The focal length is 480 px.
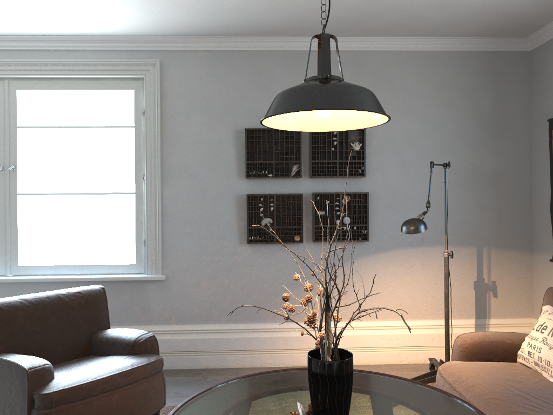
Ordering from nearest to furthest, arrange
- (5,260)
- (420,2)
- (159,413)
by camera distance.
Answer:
(159,413), (420,2), (5,260)

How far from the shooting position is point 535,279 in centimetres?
408

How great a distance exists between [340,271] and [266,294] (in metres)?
0.65

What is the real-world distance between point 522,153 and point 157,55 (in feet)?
10.5

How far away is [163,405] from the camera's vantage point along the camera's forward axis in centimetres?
285

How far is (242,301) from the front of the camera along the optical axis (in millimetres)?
4018

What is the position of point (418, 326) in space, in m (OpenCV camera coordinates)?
(1.20, 1.03, 4.05)

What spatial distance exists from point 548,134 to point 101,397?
3.68 metres

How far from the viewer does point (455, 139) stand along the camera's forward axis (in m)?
4.09

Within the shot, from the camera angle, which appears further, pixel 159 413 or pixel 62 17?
pixel 62 17

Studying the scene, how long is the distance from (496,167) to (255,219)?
2.10m

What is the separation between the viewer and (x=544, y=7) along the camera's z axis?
342cm

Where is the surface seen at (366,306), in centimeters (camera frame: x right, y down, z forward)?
(77, 86, 406)

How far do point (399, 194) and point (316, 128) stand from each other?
2.17 meters

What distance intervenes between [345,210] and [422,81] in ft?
4.21

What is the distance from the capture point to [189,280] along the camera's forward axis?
13.1ft

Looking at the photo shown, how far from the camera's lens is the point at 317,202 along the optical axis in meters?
4.02

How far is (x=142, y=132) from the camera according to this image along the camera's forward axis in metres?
4.04

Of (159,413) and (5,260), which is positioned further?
(5,260)

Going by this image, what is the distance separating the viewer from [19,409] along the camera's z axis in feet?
7.93

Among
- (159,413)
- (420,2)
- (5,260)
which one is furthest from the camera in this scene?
(5,260)

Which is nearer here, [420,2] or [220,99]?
[420,2]

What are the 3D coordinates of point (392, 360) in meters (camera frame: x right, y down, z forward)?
(0.97, 1.31, 4.03)
